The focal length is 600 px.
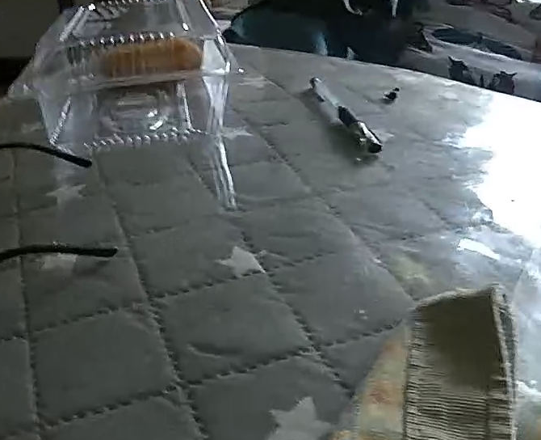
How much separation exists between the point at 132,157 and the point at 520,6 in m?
1.635

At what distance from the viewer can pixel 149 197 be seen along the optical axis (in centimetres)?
32.6

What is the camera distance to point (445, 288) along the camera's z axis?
0.264 metres

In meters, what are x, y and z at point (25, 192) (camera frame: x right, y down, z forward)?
(-0.143, -0.020, 0.334)

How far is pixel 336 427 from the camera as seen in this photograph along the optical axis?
192 mm

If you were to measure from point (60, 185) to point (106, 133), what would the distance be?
0.187 ft

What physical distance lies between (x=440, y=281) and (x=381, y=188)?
9.0cm

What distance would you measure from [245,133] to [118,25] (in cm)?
11.9

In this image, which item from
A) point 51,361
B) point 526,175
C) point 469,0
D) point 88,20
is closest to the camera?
point 51,361

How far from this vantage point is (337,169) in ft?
1.191

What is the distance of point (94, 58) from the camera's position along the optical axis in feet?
1.193

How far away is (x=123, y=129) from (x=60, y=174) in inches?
2.21

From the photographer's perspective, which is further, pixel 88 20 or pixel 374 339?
pixel 88 20

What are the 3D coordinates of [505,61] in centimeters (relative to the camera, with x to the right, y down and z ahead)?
(66.6, -48.2, 159.9)

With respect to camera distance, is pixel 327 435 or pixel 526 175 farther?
pixel 526 175

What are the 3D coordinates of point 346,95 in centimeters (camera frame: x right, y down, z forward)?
(6.1, -10.3, 48.2)

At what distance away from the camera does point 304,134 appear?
408 mm

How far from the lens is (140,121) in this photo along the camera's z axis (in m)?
0.393

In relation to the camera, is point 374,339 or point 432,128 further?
point 432,128

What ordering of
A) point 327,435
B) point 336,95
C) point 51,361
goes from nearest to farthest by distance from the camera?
point 327,435, point 51,361, point 336,95

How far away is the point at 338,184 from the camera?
0.345 metres

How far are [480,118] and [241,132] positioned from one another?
19.7 cm

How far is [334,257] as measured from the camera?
0.921 ft
